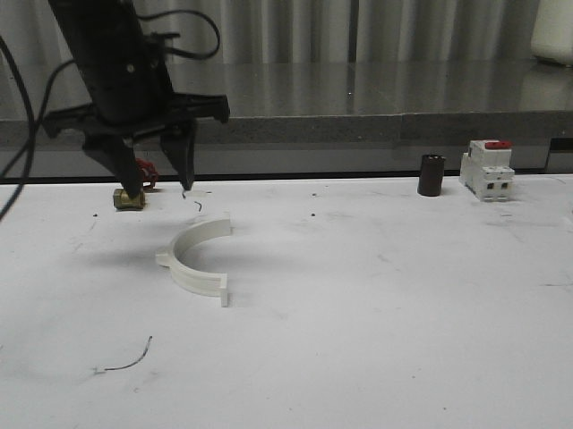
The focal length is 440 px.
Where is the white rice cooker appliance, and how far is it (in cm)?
(551, 35), 101.6 cm
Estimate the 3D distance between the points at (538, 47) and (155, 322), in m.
1.12
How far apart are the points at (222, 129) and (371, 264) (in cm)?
30.4
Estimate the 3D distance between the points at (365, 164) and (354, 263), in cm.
25.4
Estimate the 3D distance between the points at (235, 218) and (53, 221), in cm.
22.5
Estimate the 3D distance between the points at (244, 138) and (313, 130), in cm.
9.8
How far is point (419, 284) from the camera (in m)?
0.41
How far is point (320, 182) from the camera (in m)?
0.65
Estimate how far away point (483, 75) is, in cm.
123.3
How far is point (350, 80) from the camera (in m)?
1.26
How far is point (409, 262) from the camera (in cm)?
44.5
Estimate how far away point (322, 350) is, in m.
0.33
